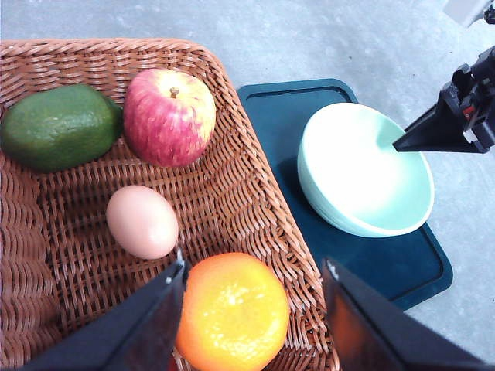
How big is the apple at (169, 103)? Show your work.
Physical size ≈ 7.6 cm
Endpoints: (169, 69), (169, 166)
Apparent size = 166 - 69 = 97 px
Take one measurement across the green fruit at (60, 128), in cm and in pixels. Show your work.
Physical size ≈ 5.4 cm
Endpoints: (51, 90), (70, 166)
Apparent size = √((70 - 51)² + (166 - 90)²) = 78 px
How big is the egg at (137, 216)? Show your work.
Physical size ≈ 5.8 cm
Endpoints: (114, 193), (171, 250)
Apparent size = √((171 - 114)² + (250 - 193)²) = 81 px
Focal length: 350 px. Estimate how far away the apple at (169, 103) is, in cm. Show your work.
Depth = focal length × physical size / apparent size = 350 × 7.6 / 97 = 27.4 cm
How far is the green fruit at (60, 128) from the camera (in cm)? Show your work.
Depth = focal length × physical size / apparent size = 350 × 5.4 / 78 = 24.2 cm
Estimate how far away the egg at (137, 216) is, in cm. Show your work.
Depth = focal length × physical size / apparent size = 350 × 5.8 / 81 = 25.1 cm
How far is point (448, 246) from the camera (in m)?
0.397
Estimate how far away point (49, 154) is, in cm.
24.0
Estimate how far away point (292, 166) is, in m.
0.373
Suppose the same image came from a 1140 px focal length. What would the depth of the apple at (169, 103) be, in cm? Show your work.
Depth = focal length × physical size / apparent size = 1140 × 7.6 / 97 = 89.3 cm
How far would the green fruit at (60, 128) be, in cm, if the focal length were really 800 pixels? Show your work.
Depth = focal length × physical size / apparent size = 800 × 5.4 / 78 = 55.4 cm
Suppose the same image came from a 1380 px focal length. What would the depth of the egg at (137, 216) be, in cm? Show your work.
Depth = focal length × physical size / apparent size = 1380 × 5.8 / 81 = 98.8 cm
